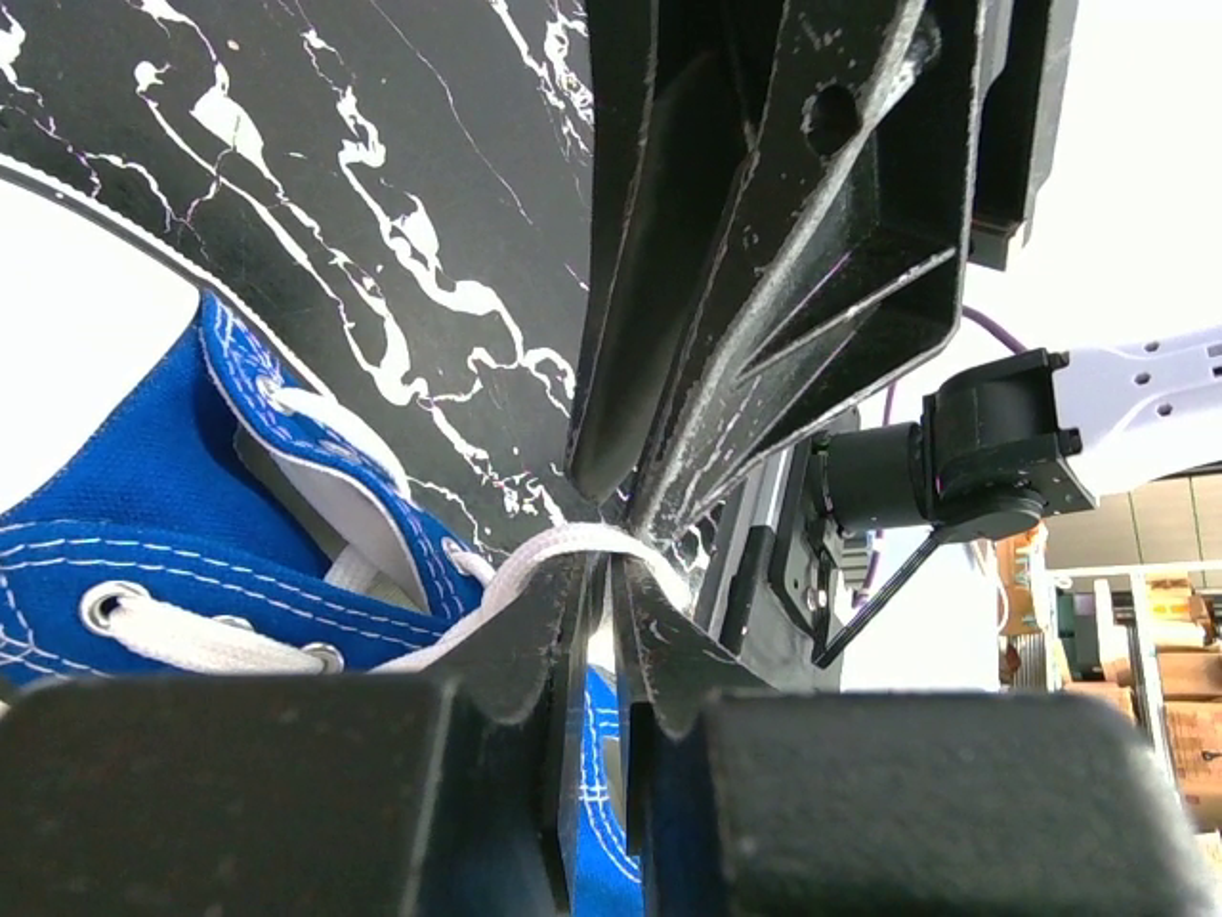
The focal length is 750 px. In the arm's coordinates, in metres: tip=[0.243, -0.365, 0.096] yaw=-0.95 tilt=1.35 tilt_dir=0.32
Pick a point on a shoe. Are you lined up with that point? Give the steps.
Shoe: at (155, 554)
Going straight down, the gripper lands at: (349, 597)
Offset right in the picture ~ -0.068 m
Offset up in the picture ~ -0.008 m (as if seen from straight overhead; perspective puts the point's pixel above the landing spot)
Picture right, in the arm's axes = (cos(yaw), sin(yaw)) = (cos(-0.95), sin(-0.95)) = (0.582, -0.813)
Picture up, in the arm's axes = (-sin(yaw), cos(yaw)) = (0.813, 0.582)
Move = offset right * picture right + offset up * picture up = -0.068 * (0.582, -0.813) + (-0.008) * (0.813, 0.582) = (-0.046, 0.051) m
Goal = tip + move = (0.243, -0.365) + (-0.046, 0.051) = (0.197, -0.314) m
Length of the move = sqrt((-0.046)**2 + 0.051**2) = 0.069 m
Lined up (within 0.02 m)? 0.069 >= 0.02, so no
